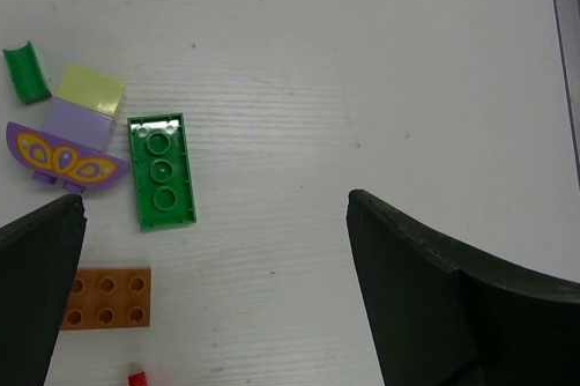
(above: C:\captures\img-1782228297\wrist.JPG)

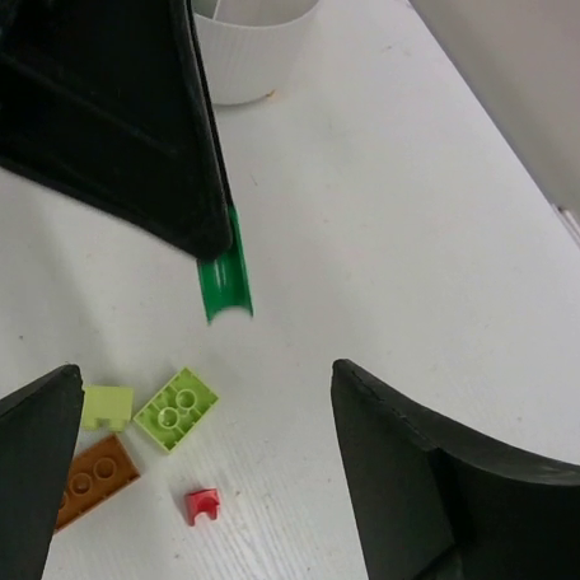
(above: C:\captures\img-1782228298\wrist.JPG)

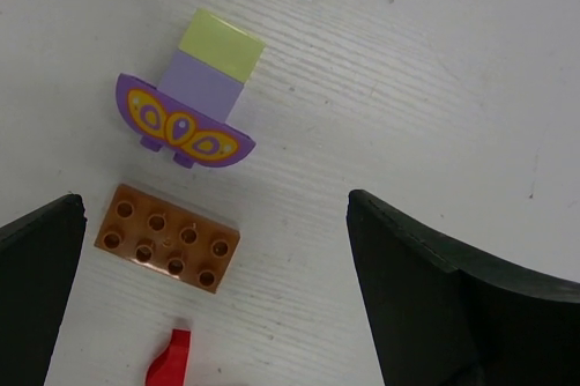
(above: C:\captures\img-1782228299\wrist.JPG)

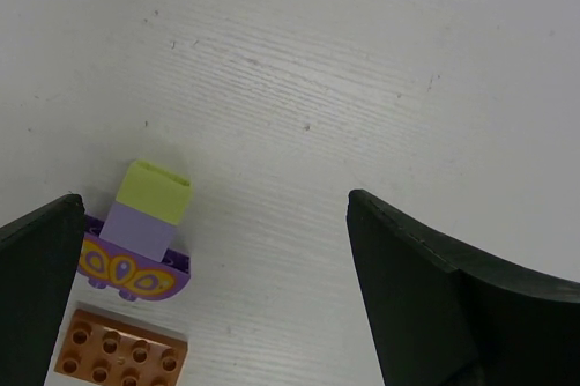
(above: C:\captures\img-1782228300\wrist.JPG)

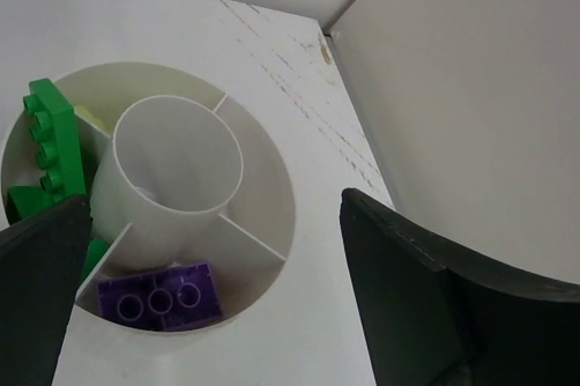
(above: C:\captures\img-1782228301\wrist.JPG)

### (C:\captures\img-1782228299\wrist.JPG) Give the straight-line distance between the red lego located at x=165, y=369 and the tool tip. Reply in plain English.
Close to 4.6 inches.

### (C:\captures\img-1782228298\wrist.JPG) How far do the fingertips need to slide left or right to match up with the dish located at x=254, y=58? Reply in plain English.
1.1 inches right, more or less.

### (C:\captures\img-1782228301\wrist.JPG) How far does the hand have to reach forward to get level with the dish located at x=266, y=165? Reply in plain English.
Approx. 3.2 inches.

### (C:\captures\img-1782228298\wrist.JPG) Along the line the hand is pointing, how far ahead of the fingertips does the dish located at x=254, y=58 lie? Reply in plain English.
Looks like 11.7 inches.

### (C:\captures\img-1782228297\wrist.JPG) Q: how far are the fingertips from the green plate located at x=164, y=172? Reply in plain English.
It's 4.7 inches.

